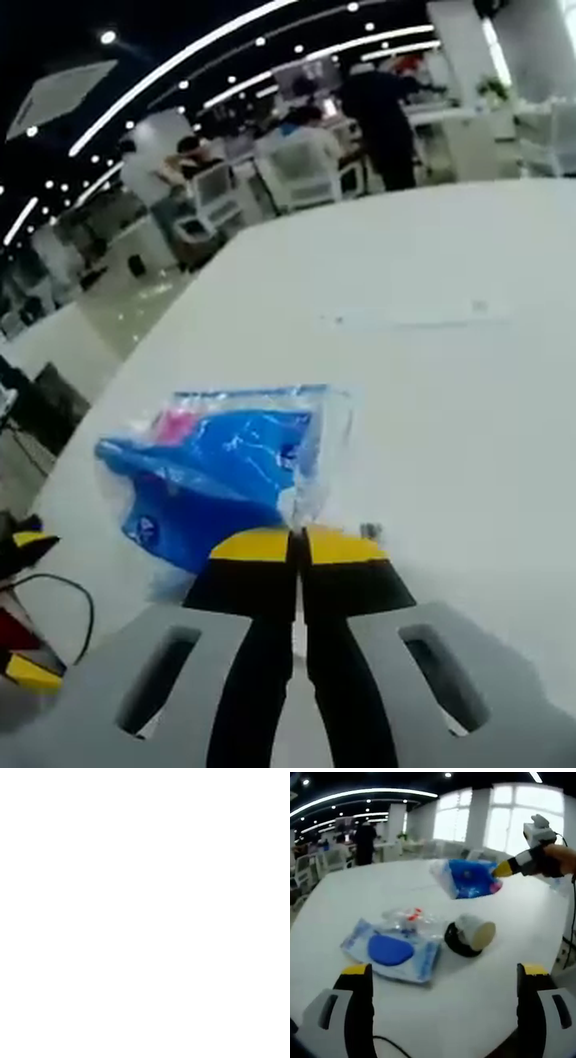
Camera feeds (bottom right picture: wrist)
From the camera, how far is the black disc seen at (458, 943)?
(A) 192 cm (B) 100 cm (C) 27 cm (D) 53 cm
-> (C)
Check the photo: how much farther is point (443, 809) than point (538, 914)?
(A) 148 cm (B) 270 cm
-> (B)
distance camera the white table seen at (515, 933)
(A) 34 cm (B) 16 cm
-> (A)
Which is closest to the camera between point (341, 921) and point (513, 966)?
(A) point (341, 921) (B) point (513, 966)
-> (B)
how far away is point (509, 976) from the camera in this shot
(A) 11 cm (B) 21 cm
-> (B)
